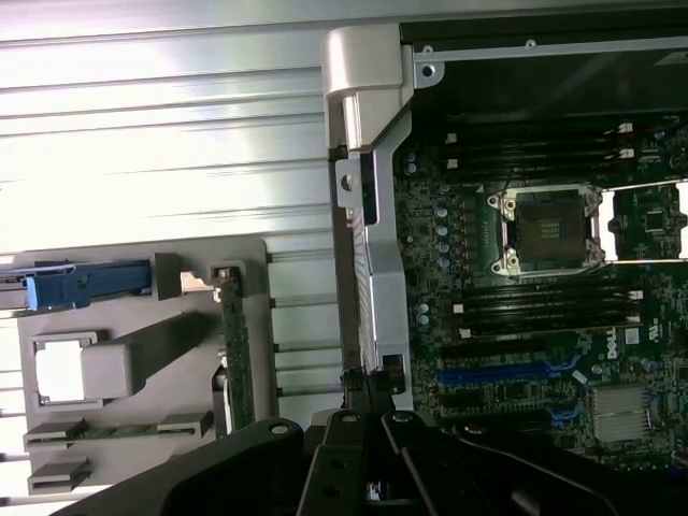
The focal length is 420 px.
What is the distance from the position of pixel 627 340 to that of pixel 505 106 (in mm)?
223

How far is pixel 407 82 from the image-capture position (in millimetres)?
203

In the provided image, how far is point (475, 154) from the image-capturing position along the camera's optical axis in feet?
1.14

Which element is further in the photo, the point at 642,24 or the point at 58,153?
the point at 58,153

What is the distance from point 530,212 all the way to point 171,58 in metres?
0.33

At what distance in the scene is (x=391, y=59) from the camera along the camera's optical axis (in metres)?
0.20

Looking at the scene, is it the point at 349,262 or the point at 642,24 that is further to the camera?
the point at 349,262

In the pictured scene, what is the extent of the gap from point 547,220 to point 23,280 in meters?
0.37

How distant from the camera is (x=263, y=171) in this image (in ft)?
1.21

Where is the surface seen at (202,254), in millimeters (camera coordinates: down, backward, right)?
(-8, -367, -122)

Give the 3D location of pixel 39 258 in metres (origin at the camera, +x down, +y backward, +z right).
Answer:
(-0.004, -0.367, -0.266)

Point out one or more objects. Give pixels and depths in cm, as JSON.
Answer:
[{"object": "gpu", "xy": [234, 355], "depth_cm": 30.4}]

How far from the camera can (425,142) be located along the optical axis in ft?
1.14

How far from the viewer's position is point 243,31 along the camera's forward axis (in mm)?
362

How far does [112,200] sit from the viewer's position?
36.9cm

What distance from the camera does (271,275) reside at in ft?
1.22

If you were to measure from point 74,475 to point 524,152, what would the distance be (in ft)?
1.52
